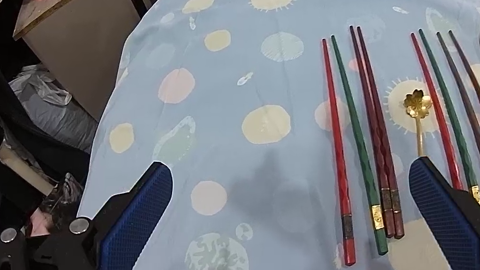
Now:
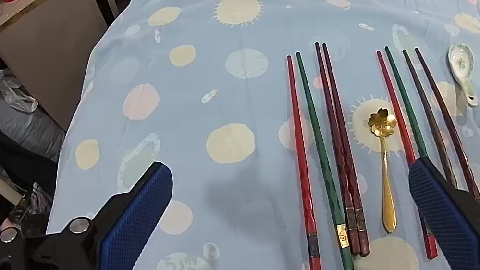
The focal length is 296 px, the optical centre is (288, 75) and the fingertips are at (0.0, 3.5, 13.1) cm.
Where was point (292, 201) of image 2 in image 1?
[328, 181]
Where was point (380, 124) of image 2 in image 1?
[415, 105]
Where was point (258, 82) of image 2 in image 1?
[295, 64]
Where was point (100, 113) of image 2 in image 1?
[135, 98]
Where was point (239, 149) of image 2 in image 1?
[275, 130]
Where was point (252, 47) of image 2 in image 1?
[287, 31]
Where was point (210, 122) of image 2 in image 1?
[247, 104]
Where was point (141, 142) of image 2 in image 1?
[177, 125]
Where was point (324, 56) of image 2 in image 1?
[359, 39]
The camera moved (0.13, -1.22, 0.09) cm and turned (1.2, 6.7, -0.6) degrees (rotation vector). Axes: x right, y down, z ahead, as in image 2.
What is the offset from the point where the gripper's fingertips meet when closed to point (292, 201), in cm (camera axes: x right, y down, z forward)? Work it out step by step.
Match in image 1: (328, 181)
Lens distortion: too large to triangulate
Estimated depth: about 23.1 cm
Right of the camera: about 0.3 cm
Down from the camera: about 10.5 cm
From the fingertips = (right, down, depth) - fingertips = (0.3, 10.5, 23.1) - (0.0, 3.5, 13.1) = (0.3, 7.0, 10.0) cm
Between the fingers? no
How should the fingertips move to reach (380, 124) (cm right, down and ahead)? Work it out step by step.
Match in image 1: (415, 105)
Lens distortion: small
Corrected for the turn = (415, 105) rotated by (-1.2, -6.7, 0.6) degrees = (376, 111)
Parallax in y = 111 - 124 = -13 px
Pixels from centre = 111 - 75 = 36 px
Depth = (focal length * move down - pixels from centre * move ahead) / parallax = (296 * (-1.22) - 36 * 0.09) / (-13) = (-361.12 - 3.24) / (-13) = -364.36 / (-13) = 28.0 cm
Right of the camera: about 9.1 cm
Down from the camera: about 4.9 cm
From the fingertips = (right, down, depth) - fingertips = (9.1, 4.9, 28.0) - (0.0, 3.5, 13.1) = (9.1, 1.4, 14.9) cm
Between the fingers? no
